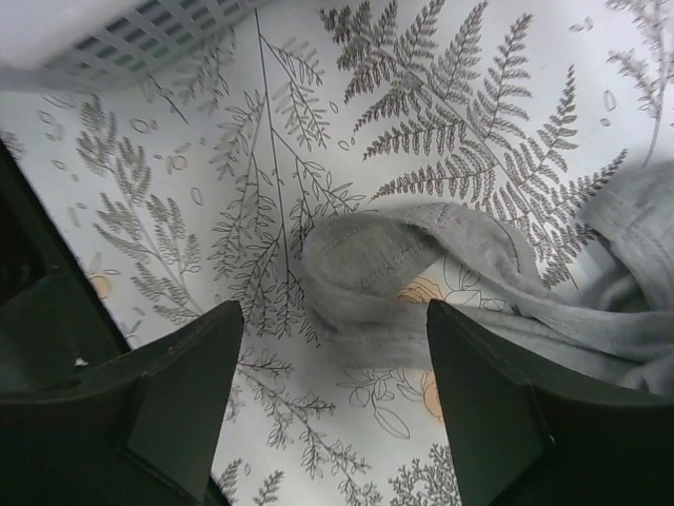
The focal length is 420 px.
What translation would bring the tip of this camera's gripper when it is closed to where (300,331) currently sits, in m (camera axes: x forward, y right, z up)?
(0.037, -0.015, -0.014)

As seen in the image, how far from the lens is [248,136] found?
7.11 inches

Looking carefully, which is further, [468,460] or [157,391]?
[468,460]

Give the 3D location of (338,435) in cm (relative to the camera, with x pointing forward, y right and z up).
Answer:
(18.9, 0.1, -8.1)

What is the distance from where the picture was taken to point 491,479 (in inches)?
3.44

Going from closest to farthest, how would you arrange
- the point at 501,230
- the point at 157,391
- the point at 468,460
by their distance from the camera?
the point at 157,391 → the point at 468,460 → the point at 501,230

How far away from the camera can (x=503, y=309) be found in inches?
7.21

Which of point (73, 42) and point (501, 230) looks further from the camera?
point (501, 230)

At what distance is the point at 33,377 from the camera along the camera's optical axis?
19.1 cm

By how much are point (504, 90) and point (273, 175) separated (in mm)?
107

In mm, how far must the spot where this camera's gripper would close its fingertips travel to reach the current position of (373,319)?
29

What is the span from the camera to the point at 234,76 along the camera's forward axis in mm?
179

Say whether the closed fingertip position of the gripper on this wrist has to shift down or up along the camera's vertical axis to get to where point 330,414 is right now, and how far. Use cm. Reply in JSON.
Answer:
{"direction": "down", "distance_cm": 5.2}

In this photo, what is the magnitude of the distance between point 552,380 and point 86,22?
5.45 inches

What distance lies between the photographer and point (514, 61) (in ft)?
0.580

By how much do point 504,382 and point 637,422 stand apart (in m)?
0.035

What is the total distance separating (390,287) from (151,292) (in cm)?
10.7

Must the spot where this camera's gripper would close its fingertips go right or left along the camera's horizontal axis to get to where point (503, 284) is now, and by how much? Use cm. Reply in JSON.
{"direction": "right", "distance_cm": 6.9}

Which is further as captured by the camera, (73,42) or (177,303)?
(177,303)

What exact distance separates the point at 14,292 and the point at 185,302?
0.263 feet

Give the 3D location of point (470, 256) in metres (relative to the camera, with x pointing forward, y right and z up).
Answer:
(0.166, 0.053, 0.000)

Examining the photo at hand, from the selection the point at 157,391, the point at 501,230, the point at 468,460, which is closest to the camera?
the point at 157,391

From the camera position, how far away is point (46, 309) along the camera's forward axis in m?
0.189

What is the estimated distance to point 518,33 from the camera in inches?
6.92

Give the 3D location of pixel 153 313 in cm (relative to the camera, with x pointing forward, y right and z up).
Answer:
(18.6, -8.3, -2.5)

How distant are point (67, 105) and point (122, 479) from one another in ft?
0.570

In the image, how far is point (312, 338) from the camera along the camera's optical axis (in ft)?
0.610
